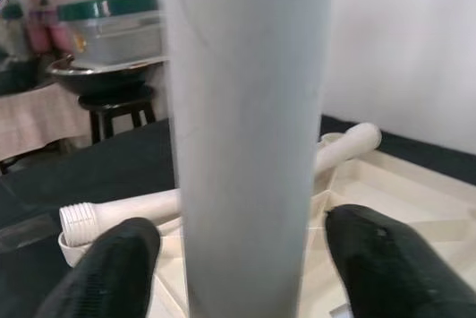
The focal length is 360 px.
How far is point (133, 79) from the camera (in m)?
1.054
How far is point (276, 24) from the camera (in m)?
0.065
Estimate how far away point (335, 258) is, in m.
0.096
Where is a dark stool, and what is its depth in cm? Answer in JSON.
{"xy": [131, 100], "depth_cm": 105.9}
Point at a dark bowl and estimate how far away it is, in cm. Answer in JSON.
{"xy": [114, 79], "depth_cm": 99.9}
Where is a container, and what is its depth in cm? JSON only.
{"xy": [115, 29], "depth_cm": 94.2}
